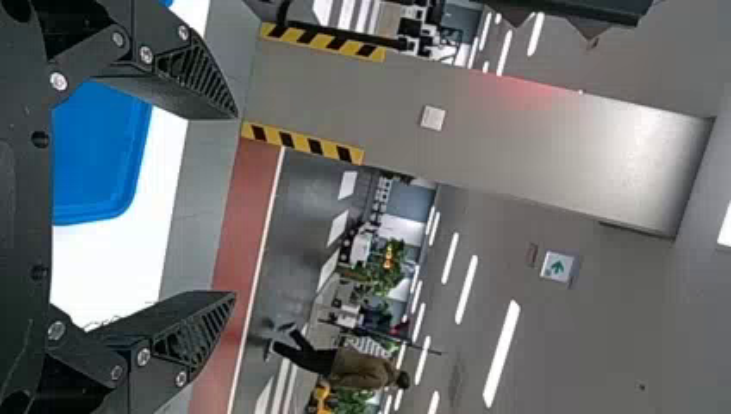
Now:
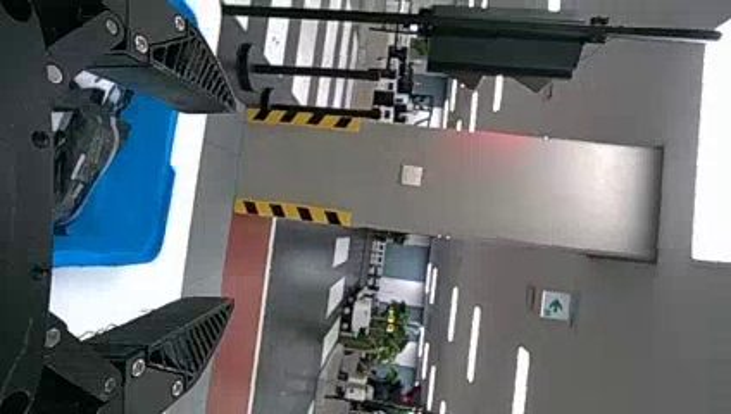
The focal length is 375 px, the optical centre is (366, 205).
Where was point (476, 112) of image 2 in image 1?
[507, 55]
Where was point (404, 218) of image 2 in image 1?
[418, 163]
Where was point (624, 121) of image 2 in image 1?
[676, 84]
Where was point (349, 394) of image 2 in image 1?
[340, 320]
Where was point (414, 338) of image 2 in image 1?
[409, 276]
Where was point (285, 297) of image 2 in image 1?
[287, 226]
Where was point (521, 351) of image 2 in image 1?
[512, 304]
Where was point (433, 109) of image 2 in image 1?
[461, 45]
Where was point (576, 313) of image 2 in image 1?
[576, 276]
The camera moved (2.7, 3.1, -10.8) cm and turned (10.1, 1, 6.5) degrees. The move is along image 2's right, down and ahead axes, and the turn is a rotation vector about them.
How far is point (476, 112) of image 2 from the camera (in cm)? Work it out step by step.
Same point in image 1: (507, 55)
Lens distortion: small
With the camera's turn undone = (507, 55) rotated by (-10.1, -1, -6.5) degrees = (479, 114)
Disparity in x = 479 - 476 = 3 px, too small to triangulate
Depth ~ 659.3 cm
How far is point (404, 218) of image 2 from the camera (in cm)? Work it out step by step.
Same point in image 1: (418, 163)
Lens distortion: small
With the camera's turn undone = (418, 163) rotated by (-10.1, -1, -6.5) degrees = (410, 224)
Disparity in x = 410 - 404 = 6 px, too small to triangulate
Depth ~ 232.3 cm
